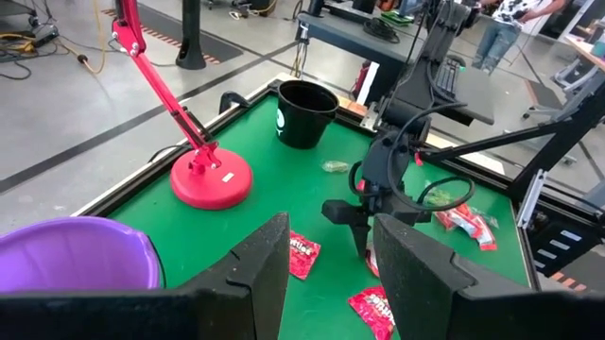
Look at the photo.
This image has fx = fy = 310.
How wide is the black bucket from the gripper's point of view?
(A) 24.8 centimetres
(B) 3.9 centimetres
(C) 13.4 centimetres
(D) 7.2 centimetres
-> C
How far from the camera would you say the black bucket is?
(A) 66.0 centimetres
(B) 16.7 centimetres
(C) 33.2 centimetres
-> A
